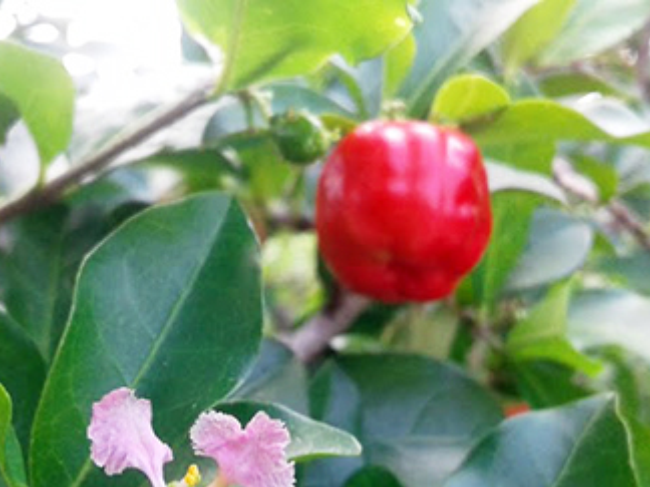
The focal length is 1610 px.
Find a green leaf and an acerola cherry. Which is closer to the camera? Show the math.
Green leaf: pixel (151, 335), depth ~ 15.4 cm
Acerola cherry: pixel (404, 211), depth ~ 18.1 cm
Comparison: 15.4 < 18.1
Answer: green leaf
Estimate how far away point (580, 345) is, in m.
0.202
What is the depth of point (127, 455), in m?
0.140
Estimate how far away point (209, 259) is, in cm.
15.8
